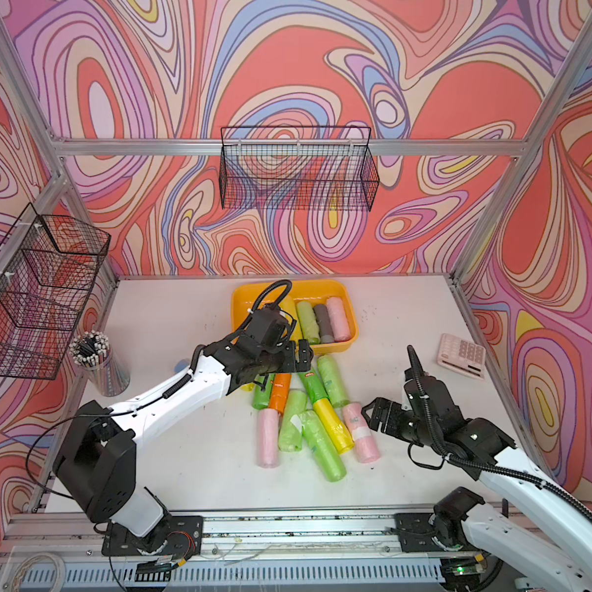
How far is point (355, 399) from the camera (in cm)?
93.8
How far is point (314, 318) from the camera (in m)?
1.06
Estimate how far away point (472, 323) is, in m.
1.16
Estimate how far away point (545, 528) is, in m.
0.48
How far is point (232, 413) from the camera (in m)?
0.92
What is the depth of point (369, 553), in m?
0.73
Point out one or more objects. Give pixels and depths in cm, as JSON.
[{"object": "dark grey trash bag roll", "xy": [322, 317], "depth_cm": 106.8}, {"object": "yellow trash bag roll", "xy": [331, 422], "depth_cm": 87.2}, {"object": "large green trash bag roll", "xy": [330, 465], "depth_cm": 80.7}, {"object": "pink trash bag roll", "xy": [268, 420], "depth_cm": 86.8}, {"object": "pink calculator", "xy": [469, 358], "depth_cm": 99.9}]
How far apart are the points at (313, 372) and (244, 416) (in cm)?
21.4
